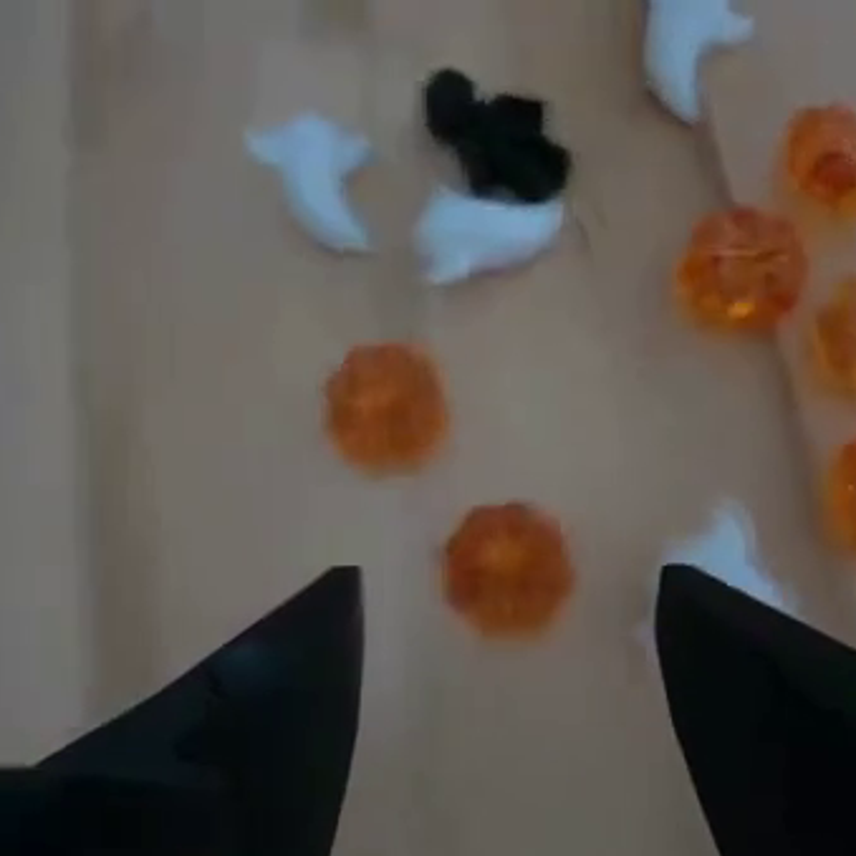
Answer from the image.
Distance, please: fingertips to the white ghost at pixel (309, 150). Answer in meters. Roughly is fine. About 0.11 m
